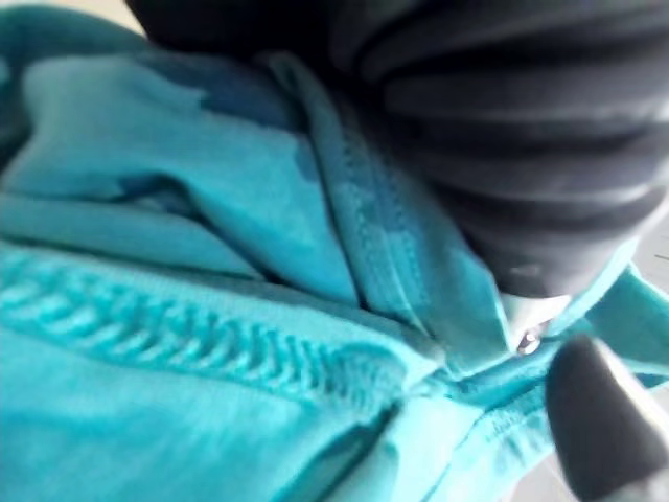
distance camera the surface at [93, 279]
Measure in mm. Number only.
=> 51
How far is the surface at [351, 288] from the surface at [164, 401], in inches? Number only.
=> 1.5
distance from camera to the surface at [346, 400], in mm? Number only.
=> 64
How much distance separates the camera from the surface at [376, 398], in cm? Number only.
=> 6.7
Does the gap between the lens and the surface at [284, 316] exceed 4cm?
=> yes
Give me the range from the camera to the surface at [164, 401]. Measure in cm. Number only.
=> 5.2
